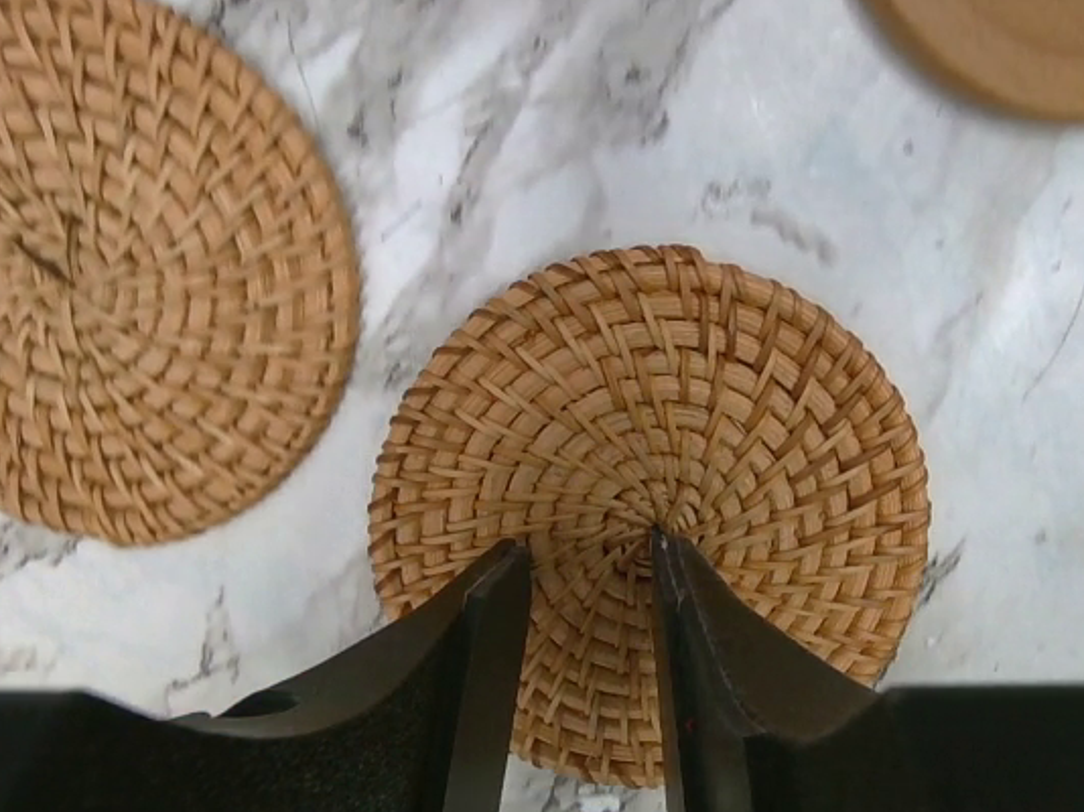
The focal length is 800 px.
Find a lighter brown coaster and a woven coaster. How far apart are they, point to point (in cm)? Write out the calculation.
Lighter brown coaster: at (1050, 37), depth ≈ 13.2 cm
Woven coaster: at (165, 273), depth ≈ 14.0 cm
Gap in the image plane ≈ 15.7 cm
Depth gap = 14.0 − 13.2 = 0.8 cm
Total distance = √(gap in the image plane² + depth gap²) = √(15.7² + 0.8²) = 15.7 cm
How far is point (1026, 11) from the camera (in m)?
0.131
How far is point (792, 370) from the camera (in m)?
0.143
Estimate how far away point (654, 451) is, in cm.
14.8
